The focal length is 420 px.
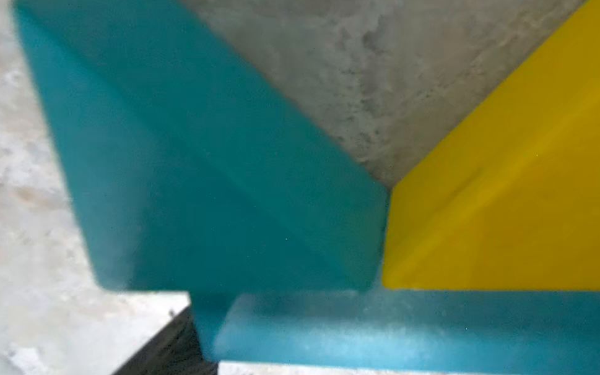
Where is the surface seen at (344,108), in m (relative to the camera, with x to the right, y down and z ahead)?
(0.010, -0.015, 0.085)

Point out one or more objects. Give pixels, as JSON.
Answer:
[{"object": "teal wedge", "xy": [195, 137]}, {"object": "yellow wedge", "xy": [563, 149]}]

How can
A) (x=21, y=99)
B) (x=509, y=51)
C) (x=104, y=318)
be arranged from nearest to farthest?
(x=509, y=51) < (x=21, y=99) < (x=104, y=318)

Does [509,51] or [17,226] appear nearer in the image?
[509,51]

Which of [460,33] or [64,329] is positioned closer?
[460,33]

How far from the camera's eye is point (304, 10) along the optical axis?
79 mm

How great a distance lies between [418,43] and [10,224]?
0.099m

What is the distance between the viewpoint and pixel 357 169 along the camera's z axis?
7.8 cm

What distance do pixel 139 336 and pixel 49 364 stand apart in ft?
0.082

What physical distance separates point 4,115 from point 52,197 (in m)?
0.018

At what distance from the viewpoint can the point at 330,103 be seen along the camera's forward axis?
85 mm

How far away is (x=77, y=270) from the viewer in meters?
0.119

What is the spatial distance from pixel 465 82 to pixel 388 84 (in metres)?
0.016

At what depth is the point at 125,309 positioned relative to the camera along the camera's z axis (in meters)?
0.121

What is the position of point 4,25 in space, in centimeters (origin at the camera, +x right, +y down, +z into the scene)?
(-5.5, -3.0, 9.5)

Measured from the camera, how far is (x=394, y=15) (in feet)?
0.247

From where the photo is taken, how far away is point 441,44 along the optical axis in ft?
0.246

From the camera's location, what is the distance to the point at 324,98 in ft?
0.280
